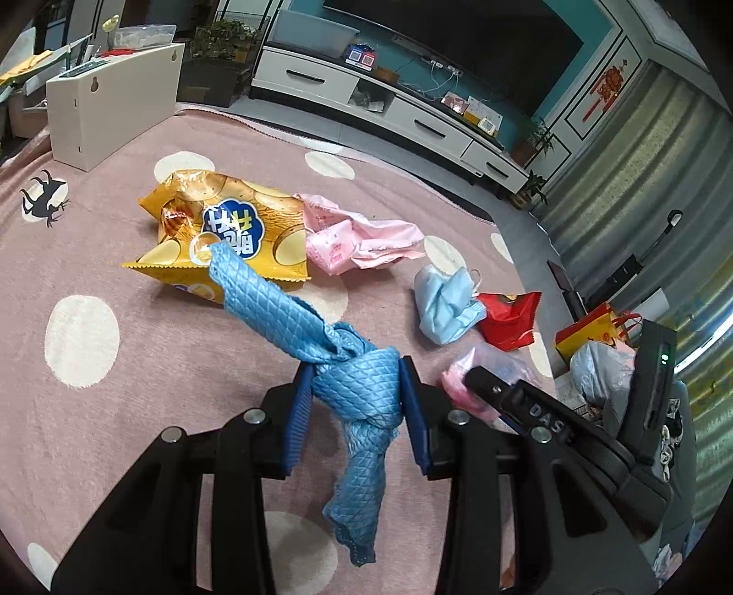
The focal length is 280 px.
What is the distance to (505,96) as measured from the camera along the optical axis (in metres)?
1.45

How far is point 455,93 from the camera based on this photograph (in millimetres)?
1495

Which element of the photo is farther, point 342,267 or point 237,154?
point 237,154

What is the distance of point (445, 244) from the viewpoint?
1.142 feet

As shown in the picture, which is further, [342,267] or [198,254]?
[342,267]

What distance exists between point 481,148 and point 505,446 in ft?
6.63

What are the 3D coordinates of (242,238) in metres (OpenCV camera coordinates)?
(-0.068, -0.034, 0.159)

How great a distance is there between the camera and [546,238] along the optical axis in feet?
6.76

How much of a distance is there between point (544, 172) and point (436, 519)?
2.71 metres

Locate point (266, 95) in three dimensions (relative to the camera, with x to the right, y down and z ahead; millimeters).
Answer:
(-541, -1210, 1327)

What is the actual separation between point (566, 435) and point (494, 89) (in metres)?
2.21

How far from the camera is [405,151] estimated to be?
163.7 centimetres

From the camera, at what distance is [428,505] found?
0.16 m

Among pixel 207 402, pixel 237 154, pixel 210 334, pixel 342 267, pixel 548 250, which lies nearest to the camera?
pixel 207 402

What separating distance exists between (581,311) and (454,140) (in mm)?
1422

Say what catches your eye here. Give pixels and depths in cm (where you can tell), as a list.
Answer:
- knotted blue cloth [353, 389]: 9.7 cm
- pink spotted rug [90, 412]
- yellow snack bag [220, 234]: 15.5 cm
- crumpled pink wrapper [357, 237]: 20.5 cm

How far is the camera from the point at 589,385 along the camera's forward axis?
773 millimetres

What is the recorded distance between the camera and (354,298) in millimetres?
236
